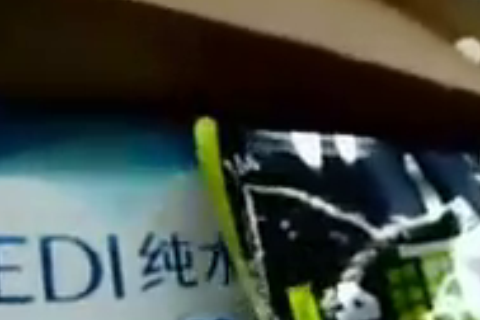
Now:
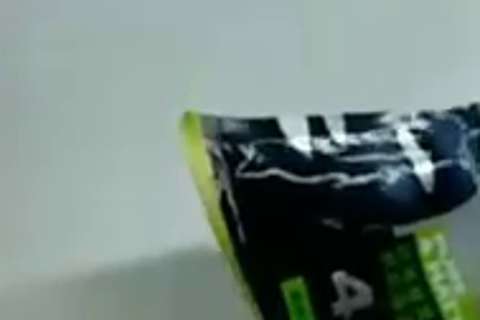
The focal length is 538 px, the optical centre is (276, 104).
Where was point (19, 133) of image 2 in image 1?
hidden
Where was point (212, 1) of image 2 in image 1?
out of view
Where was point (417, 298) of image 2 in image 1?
moved
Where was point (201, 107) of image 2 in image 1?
out of view
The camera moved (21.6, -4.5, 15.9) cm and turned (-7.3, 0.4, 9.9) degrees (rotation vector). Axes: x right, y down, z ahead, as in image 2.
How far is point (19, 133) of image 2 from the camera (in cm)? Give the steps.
Same point in image 1: hidden, so can't triangulate
Estimated depth ≈ 18.3 cm
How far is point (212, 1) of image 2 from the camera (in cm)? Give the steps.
Same point in image 1: out of view, so can't triangulate
Estimated depth ≈ 26.7 cm
